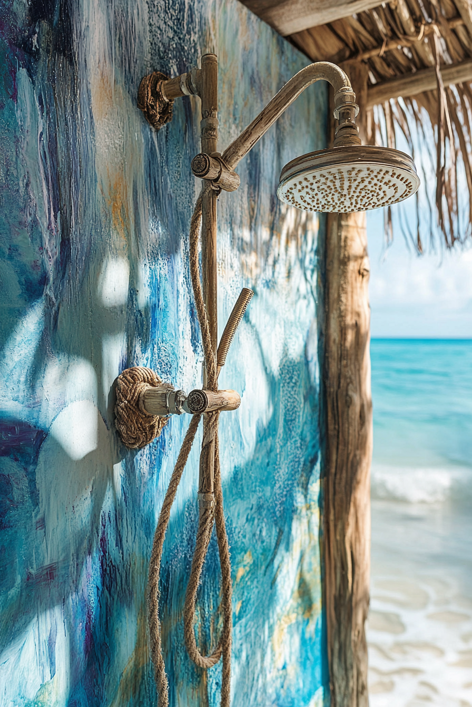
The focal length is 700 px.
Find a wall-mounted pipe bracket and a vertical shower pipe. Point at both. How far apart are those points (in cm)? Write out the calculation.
Wall-mounted pipe bracket: at (158, 404), depth ≈ 103.5 cm
Vertical shower pipe: at (208, 238), depth ≈ 109.5 cm
Offset across the image ≈ 26.6 cm
Depth offset = 109.5 - 103.5 = 6.0 cm
Distance = sqrt(offset across the image^2 + depth offset^2) = sqrt(26.6^2 + 6.0^2) = 27.3 cm
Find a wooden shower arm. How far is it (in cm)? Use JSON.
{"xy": [278, 105], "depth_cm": 105.7}
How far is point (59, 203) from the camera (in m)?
0.97
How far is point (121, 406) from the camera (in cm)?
104.0
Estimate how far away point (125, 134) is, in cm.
107.3
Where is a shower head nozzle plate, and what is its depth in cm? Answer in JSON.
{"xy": [347, 179], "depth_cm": 94.4}
